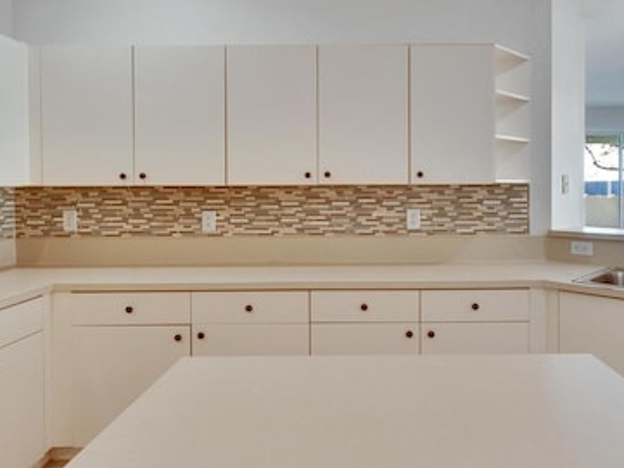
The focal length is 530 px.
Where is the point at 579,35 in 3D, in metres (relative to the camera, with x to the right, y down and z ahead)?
(1.77, -1.31, 3.26)

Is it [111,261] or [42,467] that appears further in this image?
[111,261]

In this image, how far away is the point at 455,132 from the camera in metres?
2.71

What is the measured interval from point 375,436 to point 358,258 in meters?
2.22

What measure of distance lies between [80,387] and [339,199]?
1605 mm

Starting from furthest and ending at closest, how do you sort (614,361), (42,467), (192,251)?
1. (192,251)
2. (42,467)
3. (614,361)

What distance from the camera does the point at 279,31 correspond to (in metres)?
3.11

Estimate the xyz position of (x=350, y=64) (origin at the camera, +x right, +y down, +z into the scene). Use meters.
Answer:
(0.21, -0.89, 2.74)

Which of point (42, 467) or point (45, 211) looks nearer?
point (42, 467)

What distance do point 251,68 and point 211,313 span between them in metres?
1.27

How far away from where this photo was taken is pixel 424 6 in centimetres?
302

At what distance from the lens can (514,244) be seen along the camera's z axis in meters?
3.04

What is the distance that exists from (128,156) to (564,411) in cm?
252

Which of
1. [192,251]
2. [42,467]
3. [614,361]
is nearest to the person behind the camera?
[614,361]

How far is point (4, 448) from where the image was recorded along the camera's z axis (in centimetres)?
237

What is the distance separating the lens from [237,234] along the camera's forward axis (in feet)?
10.4

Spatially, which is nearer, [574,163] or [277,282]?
[277,282]

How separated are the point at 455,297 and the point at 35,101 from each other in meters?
2.38

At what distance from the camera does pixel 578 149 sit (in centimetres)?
323

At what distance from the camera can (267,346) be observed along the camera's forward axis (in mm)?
2584

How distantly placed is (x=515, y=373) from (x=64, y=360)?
7.31ft

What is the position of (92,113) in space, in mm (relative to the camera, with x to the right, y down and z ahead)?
(-1127, -638, 2902)

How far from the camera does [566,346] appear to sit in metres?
2.41
